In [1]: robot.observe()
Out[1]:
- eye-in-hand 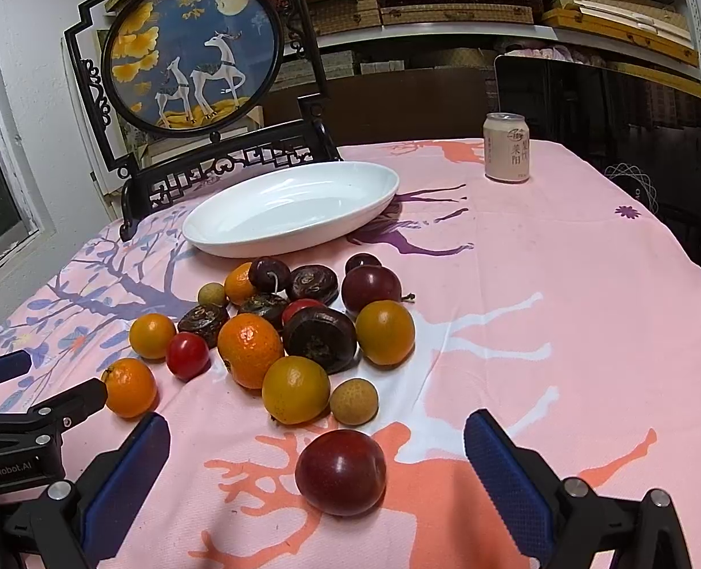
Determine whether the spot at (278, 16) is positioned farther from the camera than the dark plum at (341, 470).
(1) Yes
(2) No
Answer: (1) Yes
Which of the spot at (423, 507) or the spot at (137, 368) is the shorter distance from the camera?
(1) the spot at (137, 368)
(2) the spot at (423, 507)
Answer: (2) the spot at (423, 507)
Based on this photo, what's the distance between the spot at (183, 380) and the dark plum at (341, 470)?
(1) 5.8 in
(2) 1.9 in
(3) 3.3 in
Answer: (1) 5.8 in
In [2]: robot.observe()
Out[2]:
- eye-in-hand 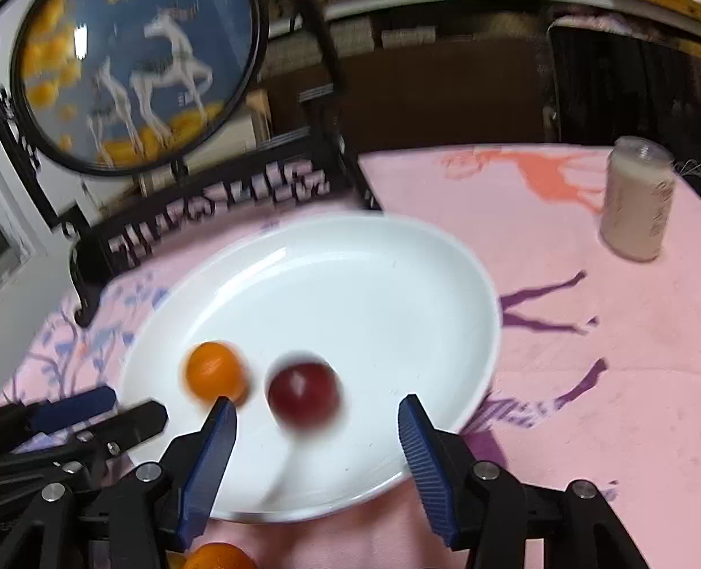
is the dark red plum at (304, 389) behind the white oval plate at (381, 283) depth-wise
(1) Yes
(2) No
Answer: (2) No
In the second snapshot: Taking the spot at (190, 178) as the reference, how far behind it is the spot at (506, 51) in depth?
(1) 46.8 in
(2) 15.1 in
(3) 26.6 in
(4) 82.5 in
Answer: (2) 15.1 in
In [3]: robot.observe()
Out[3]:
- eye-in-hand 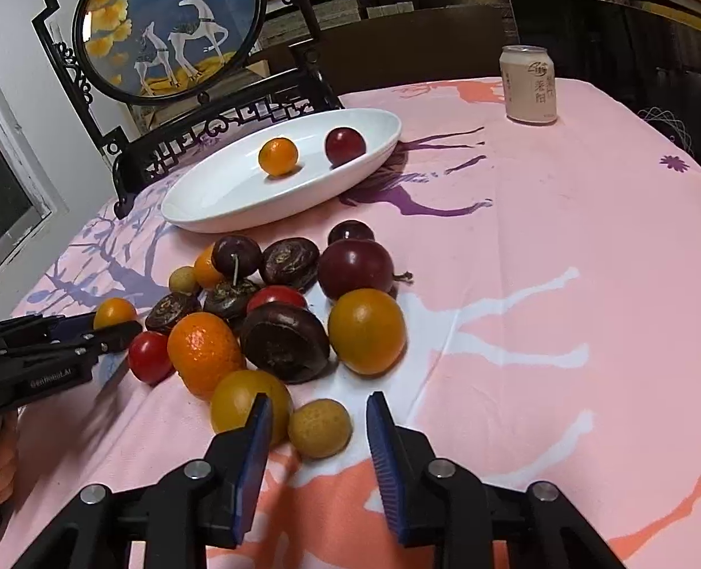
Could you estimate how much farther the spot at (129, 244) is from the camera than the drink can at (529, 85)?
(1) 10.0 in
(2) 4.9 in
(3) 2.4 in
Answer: (3) 2.4 in
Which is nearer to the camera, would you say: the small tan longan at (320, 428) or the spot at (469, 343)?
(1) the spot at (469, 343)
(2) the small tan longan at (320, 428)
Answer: (2) the small tan longan at (320, 428)
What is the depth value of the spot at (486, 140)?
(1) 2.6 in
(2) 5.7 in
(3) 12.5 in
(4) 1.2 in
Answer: (3) 12.5 in
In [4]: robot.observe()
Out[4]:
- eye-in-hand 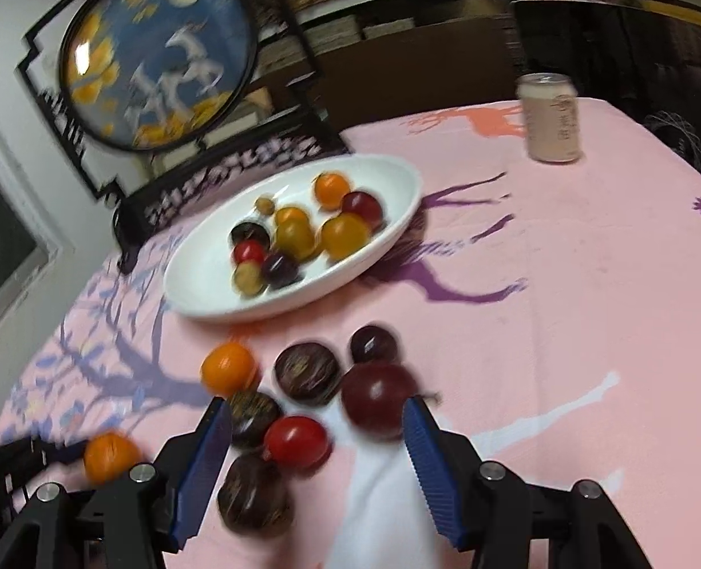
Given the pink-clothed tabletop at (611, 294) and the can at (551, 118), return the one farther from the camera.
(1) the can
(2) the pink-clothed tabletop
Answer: (1) the can
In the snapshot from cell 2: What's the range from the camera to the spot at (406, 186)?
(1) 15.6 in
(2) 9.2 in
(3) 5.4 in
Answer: (1) 15.6 in
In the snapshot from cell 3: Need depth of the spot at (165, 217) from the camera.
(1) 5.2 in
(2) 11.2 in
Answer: (2) 11.2 in
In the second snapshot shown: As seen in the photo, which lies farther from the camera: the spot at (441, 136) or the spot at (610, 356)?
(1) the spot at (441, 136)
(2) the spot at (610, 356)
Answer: (1) the spot at (441, 136)
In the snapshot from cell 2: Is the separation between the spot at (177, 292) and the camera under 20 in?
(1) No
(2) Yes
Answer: (2) Yes
